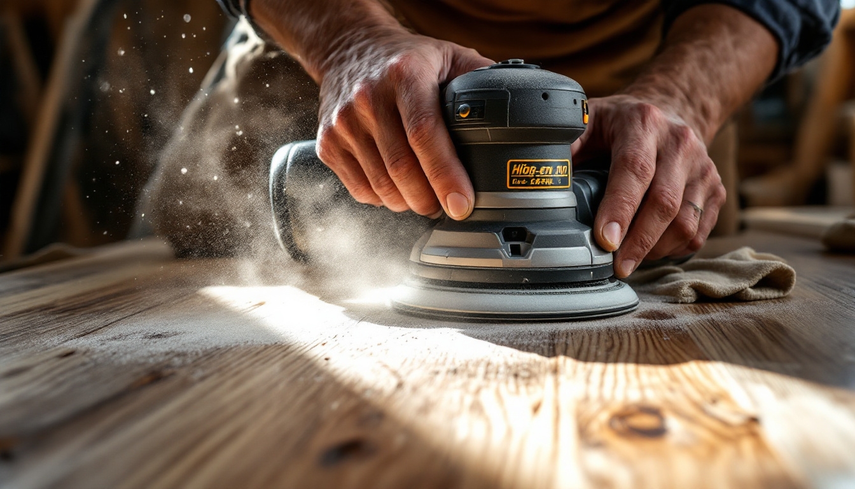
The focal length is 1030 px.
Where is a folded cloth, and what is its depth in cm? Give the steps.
Position in the image: (719, 277)
Opposite edges: (626, 281), (794, 274)
Apparent size = sqrt((794 - 626)^2 + (281 - 274)^2) = 168 px
Real size: about 9.7 cm
Distance from the camera = focal length * real size / apparent size = 1030 * 9.7 / 168 = 59.5 cm
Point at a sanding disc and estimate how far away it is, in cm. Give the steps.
Position in the image: (514, 300)
Opposite edges: (392, 300), (638, 300)
Apparent size = 638 - 392 = 246 px
Real size: about 12.8 cm
Distance from the camera = focal length * real size / apparent size = 1030 * 12.8 / 246 = 53.6 cm
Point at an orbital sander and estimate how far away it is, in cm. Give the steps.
Position in the image: (504, 221)
Opposite edges: (273, 205), (596, 208)
Apparent size = sqrt((596 - 273)^2 + (208 - 205)^2) = 323 px
Real size: about 16.9 cm
Distance from the camera = focal length * real size / apparent size = 1030 * 16.9 / 323 = 53.9 cm
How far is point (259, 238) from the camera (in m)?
0.78
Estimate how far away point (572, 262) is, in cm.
53.7
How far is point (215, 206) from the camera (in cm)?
89.6
